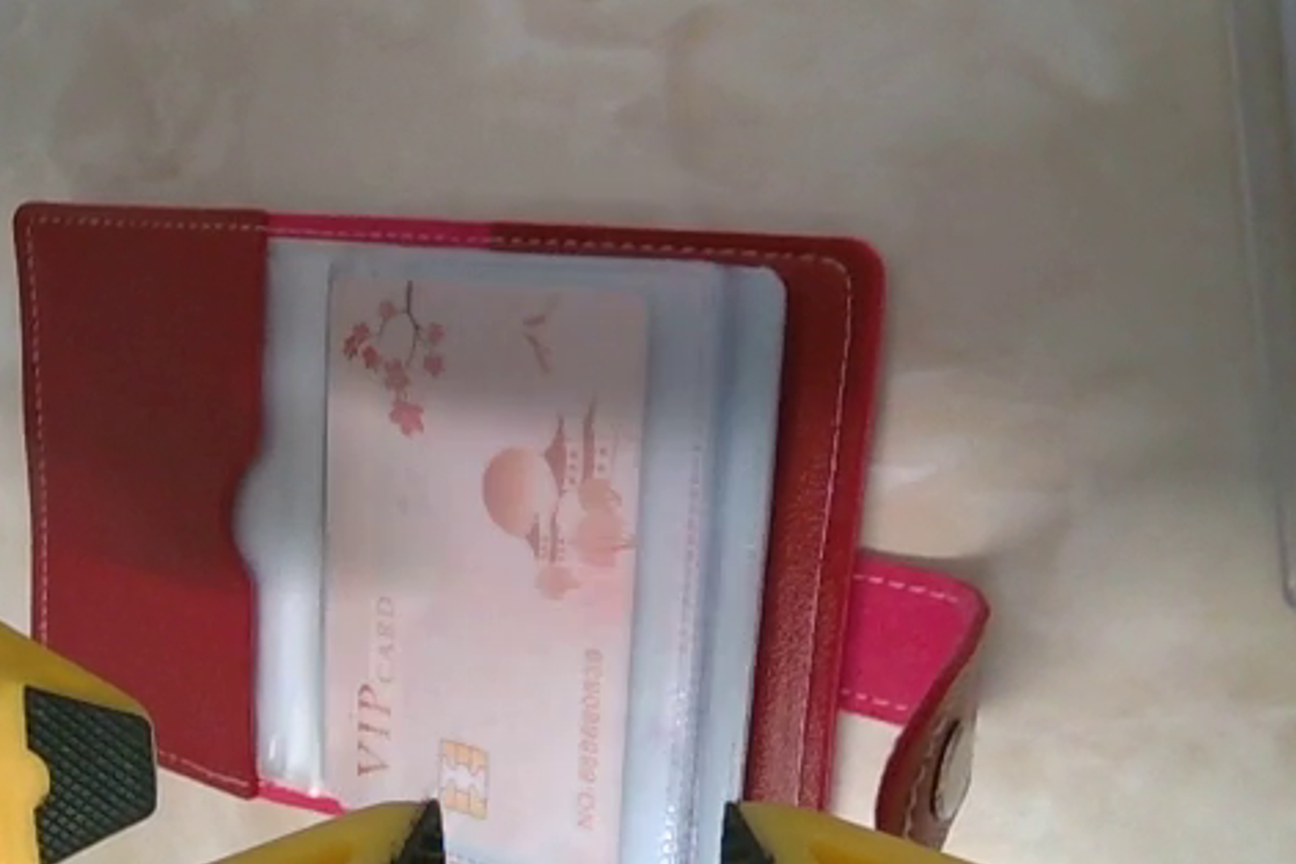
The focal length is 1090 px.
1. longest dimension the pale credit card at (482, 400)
8.9 cm.
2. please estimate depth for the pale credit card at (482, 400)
15.9 cm.
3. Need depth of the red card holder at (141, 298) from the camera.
19.9 cm.
